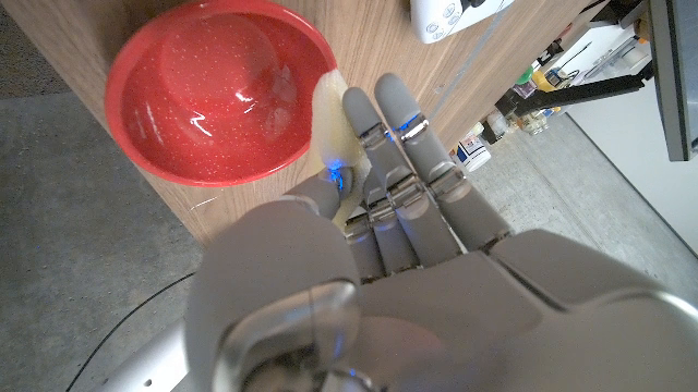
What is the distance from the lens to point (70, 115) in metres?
0.881

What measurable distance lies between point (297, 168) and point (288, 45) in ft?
0.687

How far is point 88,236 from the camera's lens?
0.767 metres

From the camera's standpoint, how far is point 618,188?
162.8 cm

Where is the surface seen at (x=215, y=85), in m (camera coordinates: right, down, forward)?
(-0.117, -0.098, 0.210)

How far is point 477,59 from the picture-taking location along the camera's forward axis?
401 millimetres

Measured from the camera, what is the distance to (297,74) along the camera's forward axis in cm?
21.6

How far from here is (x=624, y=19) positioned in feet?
3.740

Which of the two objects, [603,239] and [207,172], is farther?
[603,239]

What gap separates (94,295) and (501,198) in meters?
1.695

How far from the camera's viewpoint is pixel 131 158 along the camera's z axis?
0.547 ft

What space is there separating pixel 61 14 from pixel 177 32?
0.054 m

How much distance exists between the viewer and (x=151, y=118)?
0.583 feet

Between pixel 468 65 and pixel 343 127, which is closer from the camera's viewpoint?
pixel 343 127

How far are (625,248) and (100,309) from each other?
2.435 m

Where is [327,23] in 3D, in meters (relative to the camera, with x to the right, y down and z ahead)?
(-0.020, -0.153, 0.217)

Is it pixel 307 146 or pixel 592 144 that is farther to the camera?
pixel 592 144
